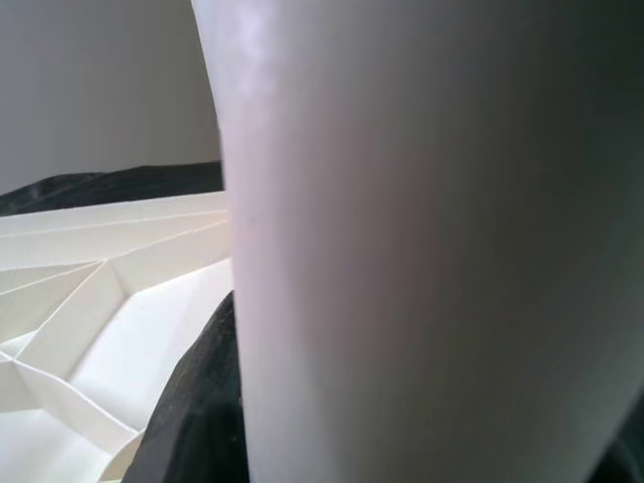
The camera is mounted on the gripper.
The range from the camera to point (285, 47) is 9.4 cm.
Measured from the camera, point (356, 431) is 6.5 cm away.
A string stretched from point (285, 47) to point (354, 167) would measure 4.4 cm.
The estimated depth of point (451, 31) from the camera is 6.1 cm.
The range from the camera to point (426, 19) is 6.2 cm.
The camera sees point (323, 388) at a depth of 6.6 cm.
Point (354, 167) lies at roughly 6.9 cm from the camera.
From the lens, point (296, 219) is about 7.8 cm away.
